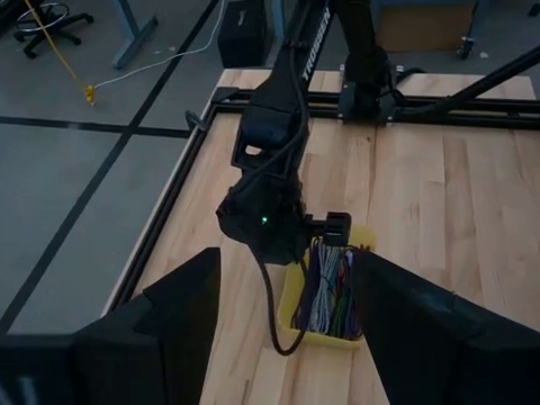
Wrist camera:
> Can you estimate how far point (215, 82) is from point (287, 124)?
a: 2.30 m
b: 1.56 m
a
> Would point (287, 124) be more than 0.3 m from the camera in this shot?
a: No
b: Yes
b
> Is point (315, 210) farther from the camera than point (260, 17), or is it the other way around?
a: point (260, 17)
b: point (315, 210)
a
